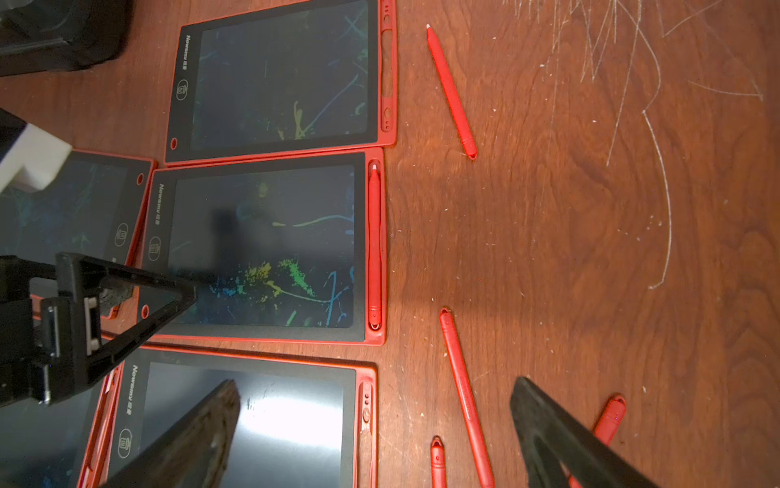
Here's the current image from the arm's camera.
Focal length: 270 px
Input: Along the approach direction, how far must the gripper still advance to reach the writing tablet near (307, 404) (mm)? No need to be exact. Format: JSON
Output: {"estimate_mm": 66}
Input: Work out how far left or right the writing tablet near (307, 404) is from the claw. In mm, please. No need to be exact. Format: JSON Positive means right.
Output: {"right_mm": -53}
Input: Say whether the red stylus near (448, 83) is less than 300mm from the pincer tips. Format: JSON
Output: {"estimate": true}
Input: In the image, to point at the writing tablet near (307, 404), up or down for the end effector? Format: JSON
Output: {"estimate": "down"}
